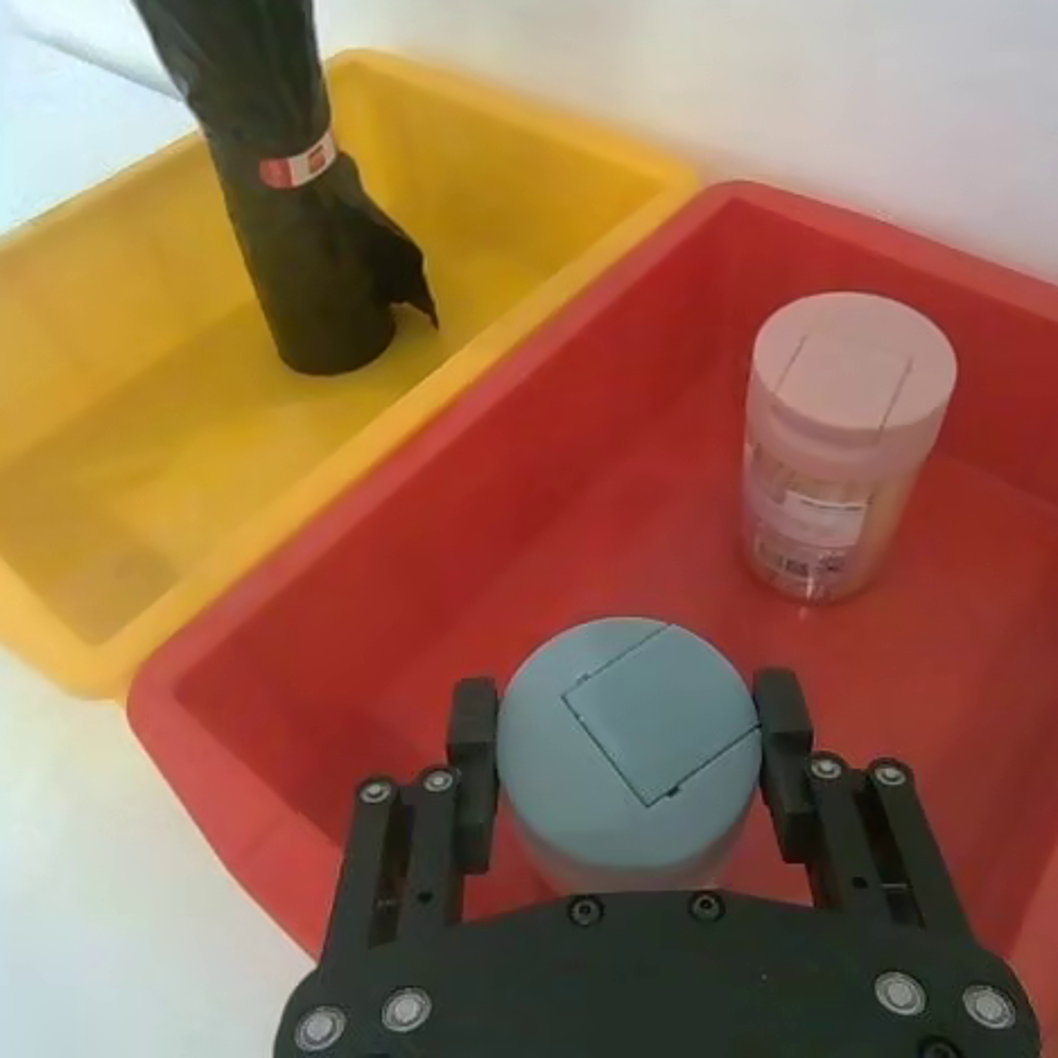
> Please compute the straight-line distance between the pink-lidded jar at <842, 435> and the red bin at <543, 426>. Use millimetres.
89 millimetres.
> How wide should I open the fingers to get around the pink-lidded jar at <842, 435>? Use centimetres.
4.7 centimetres.
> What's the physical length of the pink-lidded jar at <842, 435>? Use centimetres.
8.8 centimetres.
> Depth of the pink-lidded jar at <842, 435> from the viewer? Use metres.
0.210 metres.
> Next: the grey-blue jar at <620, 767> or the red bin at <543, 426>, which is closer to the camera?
The grey-blue jar.
